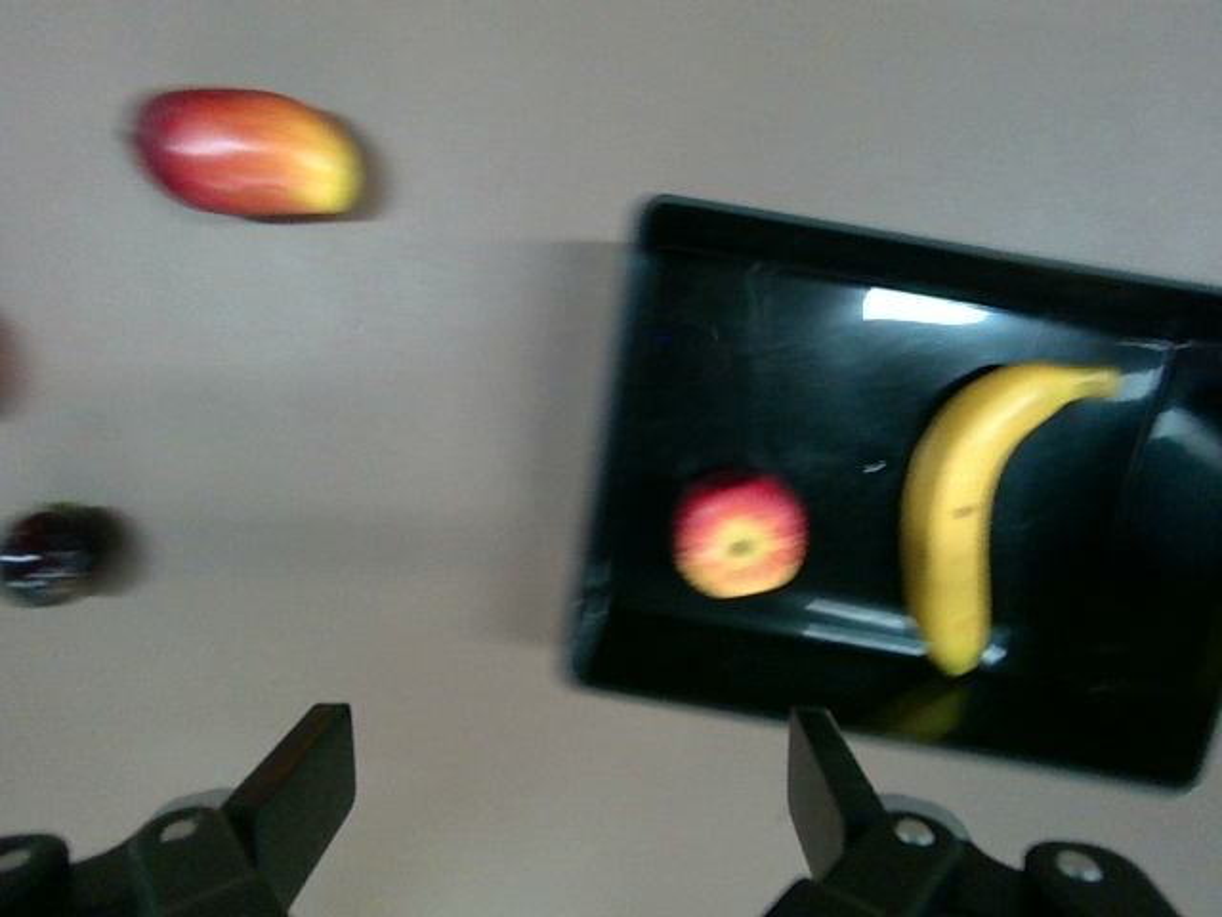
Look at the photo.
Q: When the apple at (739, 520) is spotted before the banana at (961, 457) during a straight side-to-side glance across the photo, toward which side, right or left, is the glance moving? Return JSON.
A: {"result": "right"}
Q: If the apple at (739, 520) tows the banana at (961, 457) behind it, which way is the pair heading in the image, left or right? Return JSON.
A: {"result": "left"}
